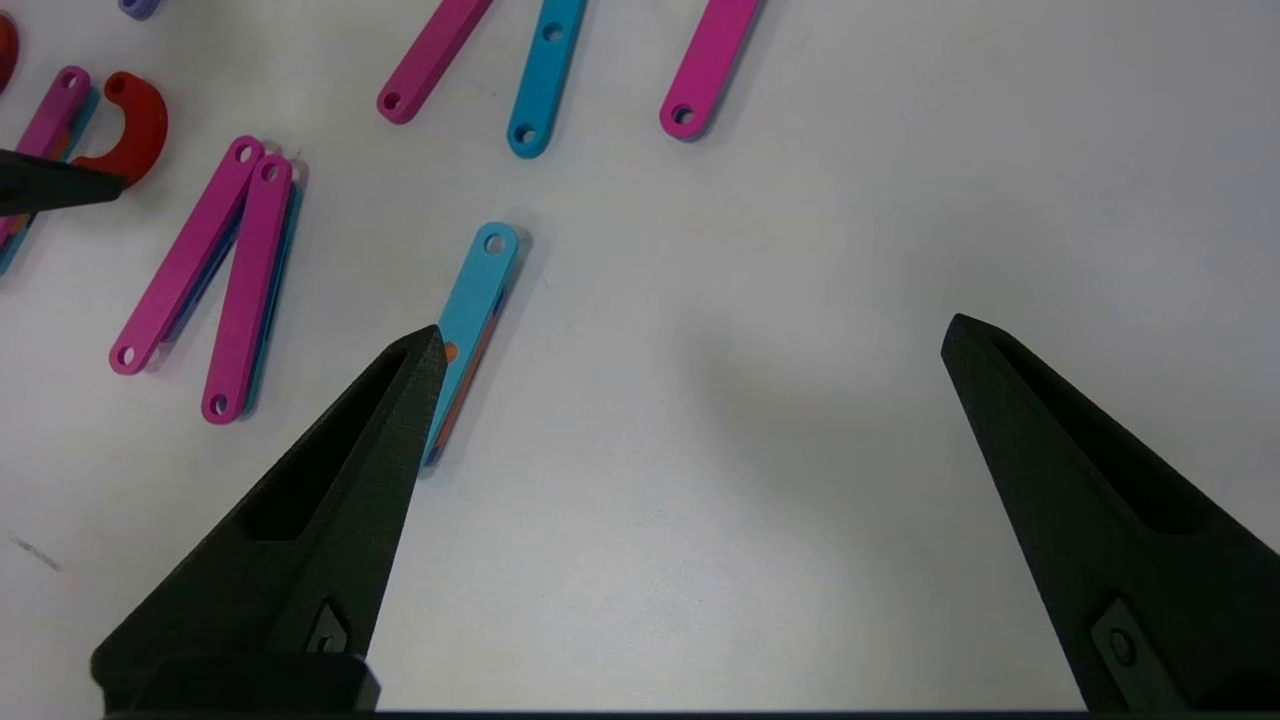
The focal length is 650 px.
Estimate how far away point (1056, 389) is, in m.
0.096
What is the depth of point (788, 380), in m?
0.254
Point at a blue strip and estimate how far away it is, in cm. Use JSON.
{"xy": [548, 63], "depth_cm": 29.2}
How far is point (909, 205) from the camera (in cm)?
25.6
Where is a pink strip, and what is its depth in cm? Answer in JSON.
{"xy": [193, 248], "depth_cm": 31.0}
